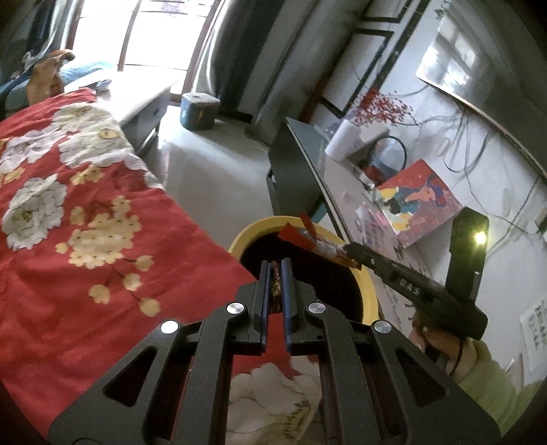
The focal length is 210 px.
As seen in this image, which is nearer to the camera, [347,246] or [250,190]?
[347,246]

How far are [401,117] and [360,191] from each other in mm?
402

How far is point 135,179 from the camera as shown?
0.21 m

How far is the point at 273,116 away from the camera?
1.59m

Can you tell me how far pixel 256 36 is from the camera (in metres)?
1.24

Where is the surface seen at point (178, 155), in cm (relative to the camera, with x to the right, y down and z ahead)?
(-60.8, -40.0, 121.1)

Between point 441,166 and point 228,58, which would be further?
point 228,58

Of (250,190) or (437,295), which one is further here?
(250,190)

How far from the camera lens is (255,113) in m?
1.85

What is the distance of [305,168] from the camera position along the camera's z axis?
0.85 meters

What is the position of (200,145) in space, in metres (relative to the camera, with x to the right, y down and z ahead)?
(-0.520, -0.519, 1.380)

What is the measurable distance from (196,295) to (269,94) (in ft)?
5.63

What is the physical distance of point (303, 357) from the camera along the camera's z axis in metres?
0.17

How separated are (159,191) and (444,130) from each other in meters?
1.00

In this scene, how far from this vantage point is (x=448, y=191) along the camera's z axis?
601mm

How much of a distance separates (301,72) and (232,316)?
1711mm

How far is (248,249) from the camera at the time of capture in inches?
12.87
